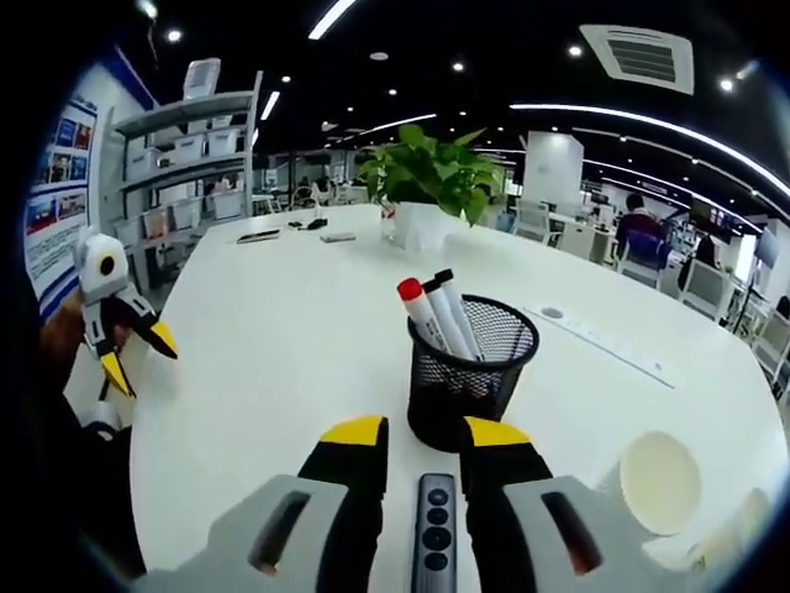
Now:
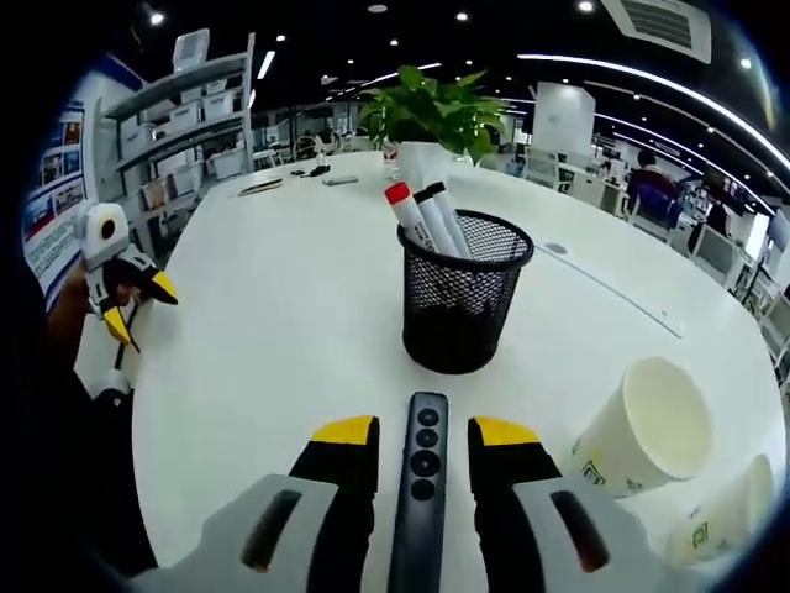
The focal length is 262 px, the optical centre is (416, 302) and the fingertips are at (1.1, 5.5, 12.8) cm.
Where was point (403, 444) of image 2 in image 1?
[414, 519]
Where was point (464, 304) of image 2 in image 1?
[471, 388]
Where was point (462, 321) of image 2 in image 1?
[469, 409]
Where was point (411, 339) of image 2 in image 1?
[417, 419]
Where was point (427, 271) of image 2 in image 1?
[437, 367]
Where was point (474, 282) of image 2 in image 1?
[484, 379]
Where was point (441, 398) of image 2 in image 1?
[449, 478]
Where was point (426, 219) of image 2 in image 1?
[436, 312]
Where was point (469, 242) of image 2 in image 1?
[475, 331]
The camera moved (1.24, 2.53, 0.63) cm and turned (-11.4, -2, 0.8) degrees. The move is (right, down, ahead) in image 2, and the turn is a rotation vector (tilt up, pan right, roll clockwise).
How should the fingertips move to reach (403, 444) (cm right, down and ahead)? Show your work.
Same point in image 1: (414, 519)
Lens distortion: too large to triangulate
Depth: about 14.6 cm
Right of the camera: about -0.9 cm
Down from the camera: about 8.9 cm
Offset = (right, down, depth) - fingertips = (-0.9, 8.9, 14.6) - (1.1, 5.5, 12.8) = (-2.0, 3.4, 1.8) cm
Between the fingers? no
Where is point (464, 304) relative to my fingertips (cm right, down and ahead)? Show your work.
Same point in image 1: (471, 388)
Lens distortion: too large to triangulate
Depth: about 15.0 cm
Right of the camera = (x - centre x) * depth / focal length = (464 - 416) * 15.0 / 262 = 2.7 cm
Down from the camera = (y - centre y) * depth / focal length = (304 - 302) * 15.0 / 262 = 0.1 cm
Offset = (right, down, depth) - fingertips = (2.7, 0.1, 15.0) - (1.1, 5.5, 12.8) = (1.6, -5.4, 2.2) cm
Between the fingers? no
